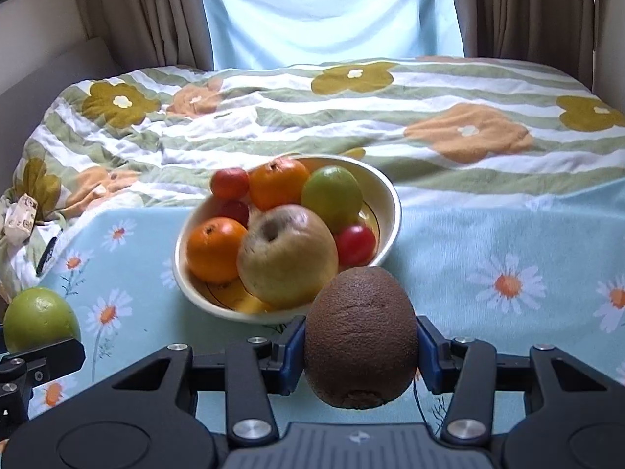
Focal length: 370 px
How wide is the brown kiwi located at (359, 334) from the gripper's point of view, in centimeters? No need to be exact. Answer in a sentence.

To grasp the brown kiwi located at (359, 334), the gripper must open about 4 cm.

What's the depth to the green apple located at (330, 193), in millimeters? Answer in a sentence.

Looking through the camera, the green apple located at (330, 193) is about 298 mm away.

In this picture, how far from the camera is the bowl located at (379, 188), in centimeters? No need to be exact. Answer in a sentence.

The bowl located at (379, 188) sits 32 cm from the camera.

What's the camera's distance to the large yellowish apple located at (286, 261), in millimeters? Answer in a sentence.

Along the camera's viewing axis, the large yellowish apple located at (286, 261) is 230 mm out.

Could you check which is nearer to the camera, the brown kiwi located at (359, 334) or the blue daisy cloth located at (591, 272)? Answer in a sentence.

Looking at the brown kiwi located at (359, 334) and the blue daisy cloth located at (591, 272), what sits nearer the lens is the brown kiwi.

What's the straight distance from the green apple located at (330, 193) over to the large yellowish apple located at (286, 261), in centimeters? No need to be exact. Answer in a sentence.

Going straight from the green apple located at (330, 193) to the large yellowish apple located at (286, 261) covers 9 cm.

